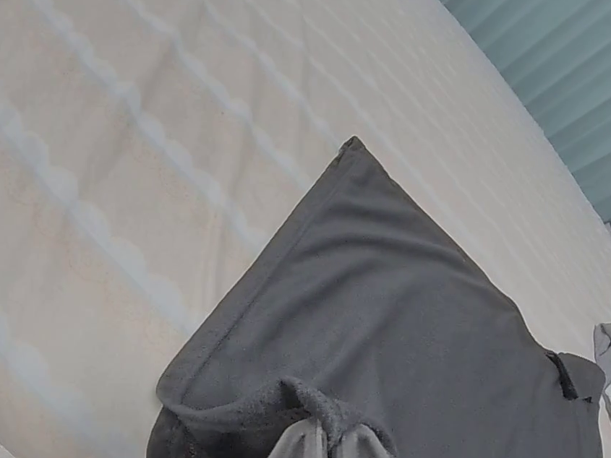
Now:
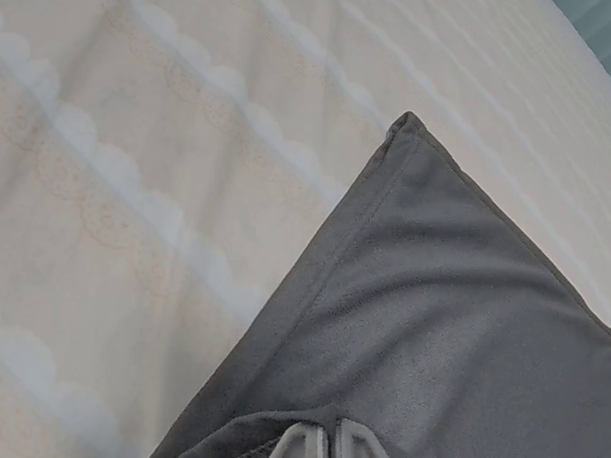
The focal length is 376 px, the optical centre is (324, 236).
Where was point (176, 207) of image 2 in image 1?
[215, 181]
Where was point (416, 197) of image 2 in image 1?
[359, 191]
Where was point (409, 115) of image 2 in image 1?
[355, 139]
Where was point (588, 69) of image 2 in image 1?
[509, 111]
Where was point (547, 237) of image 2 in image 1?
[457, 231]
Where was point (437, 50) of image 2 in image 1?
[376, 94]
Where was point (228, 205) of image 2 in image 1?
[244, 184]
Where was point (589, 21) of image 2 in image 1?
[516, 68]
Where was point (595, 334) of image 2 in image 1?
[496, 301]
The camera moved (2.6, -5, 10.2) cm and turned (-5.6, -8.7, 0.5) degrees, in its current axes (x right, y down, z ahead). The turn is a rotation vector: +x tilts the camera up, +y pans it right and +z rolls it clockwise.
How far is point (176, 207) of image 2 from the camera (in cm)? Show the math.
Same point in image 1: (215, 181)
Lens distortion: too large to triangulate
Depth ≈ 15.4 cm
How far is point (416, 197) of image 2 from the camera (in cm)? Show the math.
Same point in image 1: (359, 191)
Lens distortion: small
With the camera's turn undone = (359, 191) rotated by (5.6, 8.7, -0.5) degrees = (418, 151)
Parallax in y = 151 − 197 = -46 px
Pixels from centre = 151 − 236 = -85 px
Depth = (focal length × move down − pixels from centre × move ahead) ÷ parallax = (376 × (-5) − (-85) × 10.2) ÷ (-46) = (-1880 − (-867)) ÷ (-46) = -1013 ÷ (-46) = 22.0 cm
